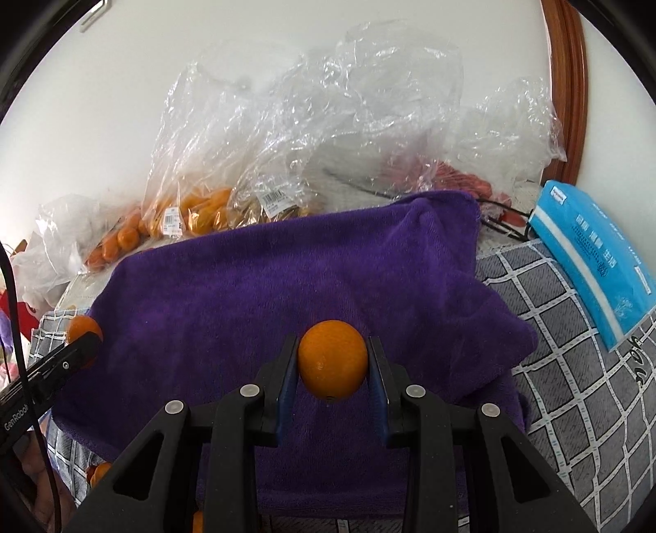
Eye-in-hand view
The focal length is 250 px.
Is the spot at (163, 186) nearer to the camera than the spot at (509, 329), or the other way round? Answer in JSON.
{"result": "spot at (509, 329)"}
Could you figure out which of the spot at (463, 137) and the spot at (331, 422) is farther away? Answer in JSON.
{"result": "spot at (463, 137)"}
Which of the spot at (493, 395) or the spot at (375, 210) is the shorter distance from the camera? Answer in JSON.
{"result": "spot at (493, 395)"}
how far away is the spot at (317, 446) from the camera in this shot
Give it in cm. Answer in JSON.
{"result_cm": 11.3}
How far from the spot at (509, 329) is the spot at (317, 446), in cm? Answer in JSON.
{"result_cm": 11.5}
